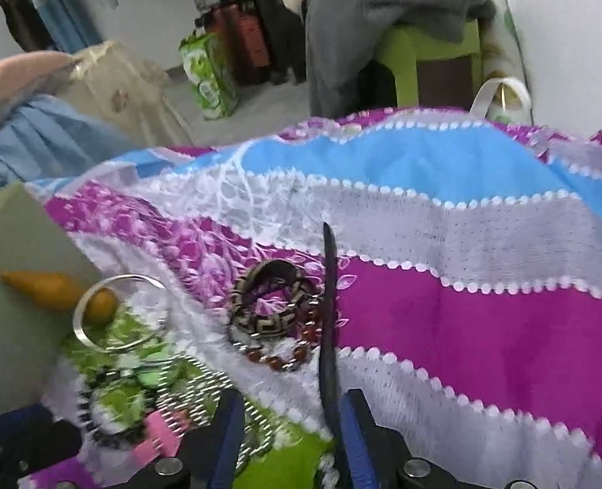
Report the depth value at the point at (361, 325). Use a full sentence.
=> The point at (361, 325) sits 7.2 inches from the camera.
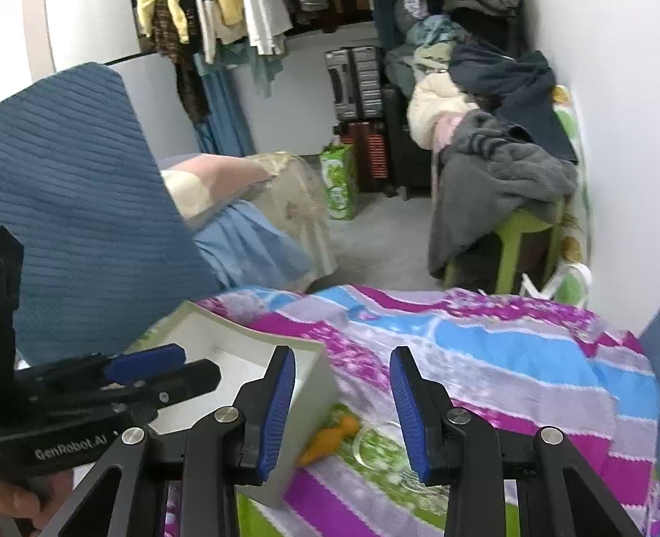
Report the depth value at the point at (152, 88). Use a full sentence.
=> The point at (152, 88) sits 72.1 inches from the camera.
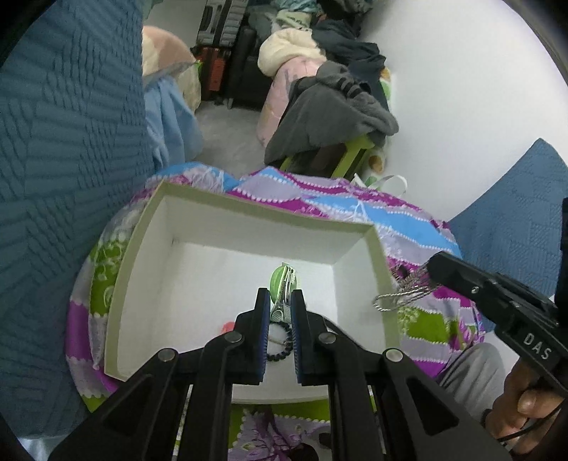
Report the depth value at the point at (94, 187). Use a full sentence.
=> The point at (94, 187) sits 5.5 inches from the camera.
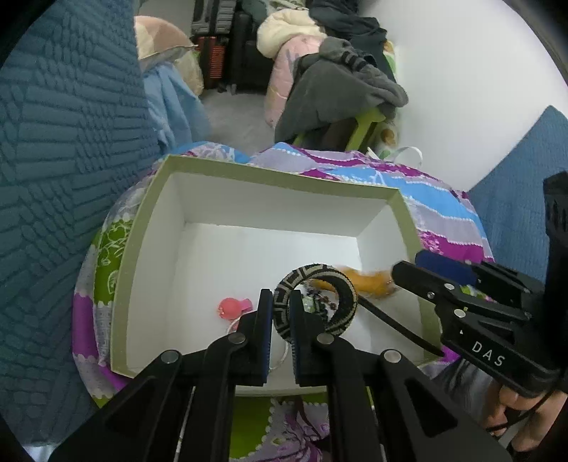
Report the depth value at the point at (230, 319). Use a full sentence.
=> The point at (230, 319) sits 8.3 inches from the camera.
